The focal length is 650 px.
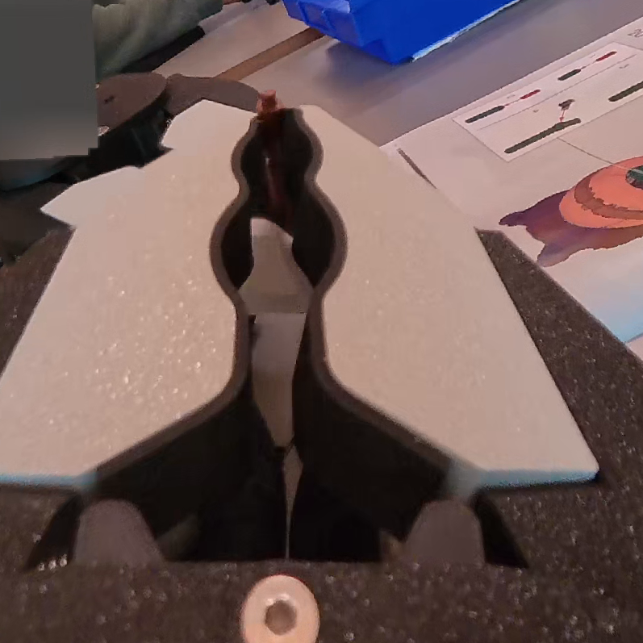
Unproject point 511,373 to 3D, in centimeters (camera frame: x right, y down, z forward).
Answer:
(2.1, 0.5, 7.8)

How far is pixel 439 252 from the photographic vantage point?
0.091 meters

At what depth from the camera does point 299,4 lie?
1.703 feet

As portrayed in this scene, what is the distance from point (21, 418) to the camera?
70 mm

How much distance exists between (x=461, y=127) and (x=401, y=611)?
1.021 feet

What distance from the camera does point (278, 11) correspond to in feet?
2.566

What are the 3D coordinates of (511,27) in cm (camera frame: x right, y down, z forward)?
(12.8, -20.0, 41.7)

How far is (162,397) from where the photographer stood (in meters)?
0.073

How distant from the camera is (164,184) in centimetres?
10.0

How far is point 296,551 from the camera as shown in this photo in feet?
0.627

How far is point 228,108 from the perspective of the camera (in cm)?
19.4

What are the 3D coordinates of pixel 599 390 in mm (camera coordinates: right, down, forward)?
(30, 6, 77)

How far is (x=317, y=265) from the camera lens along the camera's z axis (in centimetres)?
10.3
